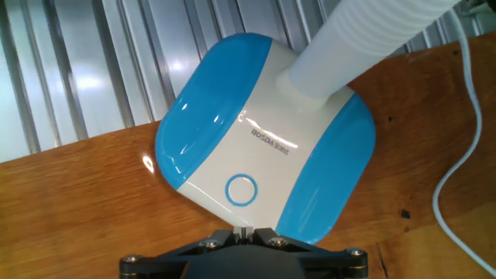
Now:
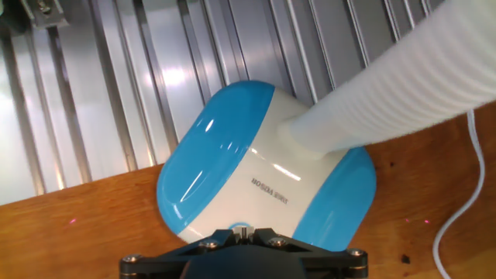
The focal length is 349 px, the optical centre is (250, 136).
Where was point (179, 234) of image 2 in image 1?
[178, 189]
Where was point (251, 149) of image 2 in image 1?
[250, 102]
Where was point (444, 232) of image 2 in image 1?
[442, 186]
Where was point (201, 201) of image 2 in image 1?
[201, 154]
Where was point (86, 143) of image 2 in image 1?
[81, 101]
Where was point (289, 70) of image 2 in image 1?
[285, 28]
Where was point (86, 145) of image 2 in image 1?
[81, 103]
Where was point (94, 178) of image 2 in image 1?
[90, 136]
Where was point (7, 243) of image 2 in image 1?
[1, 203]
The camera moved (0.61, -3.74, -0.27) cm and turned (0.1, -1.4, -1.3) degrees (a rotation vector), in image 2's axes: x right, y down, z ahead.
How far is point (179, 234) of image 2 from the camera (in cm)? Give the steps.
Match in image 1: (178, 189)
Lens distortion: small
With the camera's turn undone = (178, 189) rotated by (-0.1, 1.4, 1.3) degrees = (186, 188)
Disparity in y = 188 - 234 = -46 px
Pixels from centre = 188 - 136 = 52 px
Depth = (focal length * move down - pixels from centre * move ahead) / disparity = (349 * (-3.74) - 52 * (-0.27)) / (-46) = (-1305.26 - (-14.04)) / (-46) = -1291.22 / (-46) = 28.1 cm
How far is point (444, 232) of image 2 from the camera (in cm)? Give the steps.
Match in image 1: (442, 186)
Lens distortion: small
With the camera's turn undone = (442, 186) rotated by (-0.1, 1.4, 1.3) degrees = (452, 192)
Disparity in y = 192 - 232 = -40 px
Pixels from centre = 192 - 136 = 56 px
Depth = (focal length * move down - pixels from centre * move ahead) / disparity = (349 * (-3.74) - 56 * (-0.27)) / (-40) = (-1305.26 - (-15.12)) / (-40) = -1290.14 / (-40) = 32.3 cm
